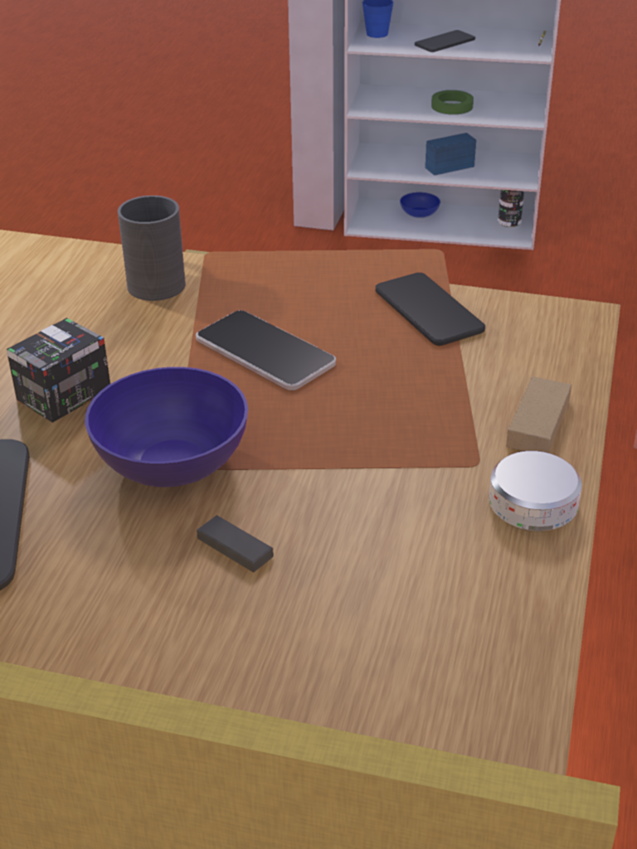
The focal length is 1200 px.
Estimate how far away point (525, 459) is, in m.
1.158
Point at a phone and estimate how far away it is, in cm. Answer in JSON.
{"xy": [266, 350], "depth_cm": 136.2}
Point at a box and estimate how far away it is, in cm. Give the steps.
Location: (538, 415)
Endpoints: (517, 407), (560, 424)
Size in the image = √((560 − 517)² + (424 − 407)²) = 46 px
Real size ≈ 4.7 cm
Depth = focal length × real size ÷ size in the image = 1200 × 4.7 ÷ 46 = 122.6 cm
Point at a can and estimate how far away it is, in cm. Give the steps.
Location: (535, 491)
Endpoints: (490, 486), (579, 496)
Size in the image = √((579 − 490)² + (496 − 486)²) = 90 px
Real size ≈ 8.2 cm
Depth = focal length × real size ÷ size in the image = 1200 × 8.2 ÷ 90 = 109.3 cm
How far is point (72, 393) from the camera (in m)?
1.276
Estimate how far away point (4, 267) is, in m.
1.537
